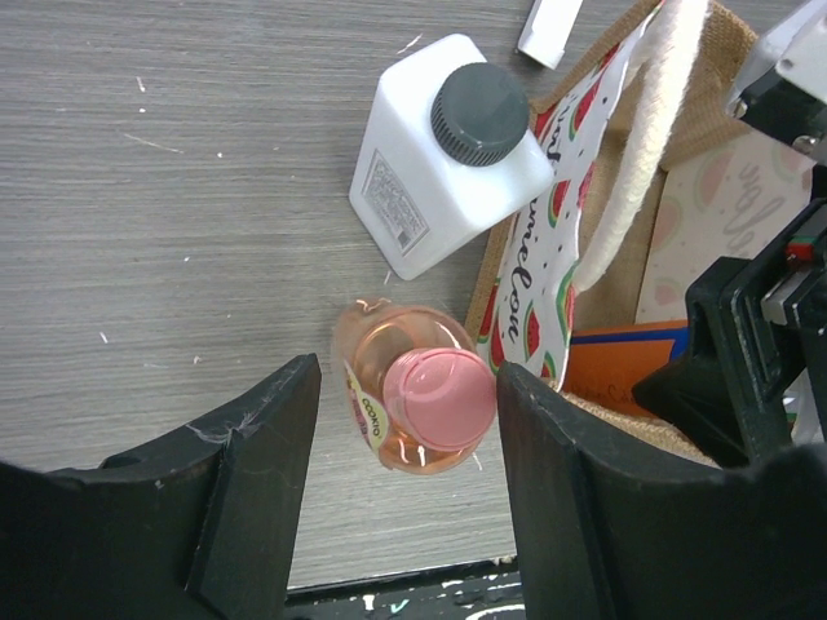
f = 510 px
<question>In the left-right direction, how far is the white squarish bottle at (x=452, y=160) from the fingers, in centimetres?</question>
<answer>For the fingers to line up with the white squarish bottle at (x=452, y=160), the hand should shift 1.7 centimetres to the right.</answer>
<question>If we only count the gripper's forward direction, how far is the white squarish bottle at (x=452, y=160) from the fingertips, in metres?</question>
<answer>Depth-wise, along the approach, the white squarish bottle at (x=452, y=160) lies in front of the fingers by 0.086 metres.</answer>
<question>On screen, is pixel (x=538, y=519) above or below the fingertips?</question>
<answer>Pixel (x=538, y=519) appears below the fingertips in the picture.</answer>
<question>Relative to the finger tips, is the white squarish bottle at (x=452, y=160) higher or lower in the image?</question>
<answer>The white squarish bottle at (x=452, y=160) is higher in the image.</answer>
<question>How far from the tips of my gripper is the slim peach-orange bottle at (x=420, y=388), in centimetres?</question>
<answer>The gap from the gripper tips to the slim peach-orange bottle at (x=420, y=388) is around 0.7 centimetres.</answer>
